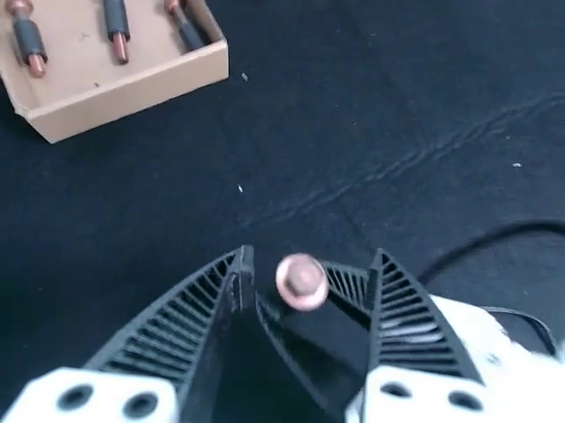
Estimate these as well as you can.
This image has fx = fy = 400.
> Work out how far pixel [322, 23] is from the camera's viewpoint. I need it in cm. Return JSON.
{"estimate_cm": 34.3}
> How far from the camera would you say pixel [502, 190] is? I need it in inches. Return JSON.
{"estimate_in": 12.4}
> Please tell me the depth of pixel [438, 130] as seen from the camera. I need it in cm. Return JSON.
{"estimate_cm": 32.2}
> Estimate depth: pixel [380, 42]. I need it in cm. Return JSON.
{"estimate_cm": 34.3}
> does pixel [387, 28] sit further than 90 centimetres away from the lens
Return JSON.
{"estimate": false}
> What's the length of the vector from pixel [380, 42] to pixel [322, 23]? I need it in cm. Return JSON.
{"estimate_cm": 5.2}
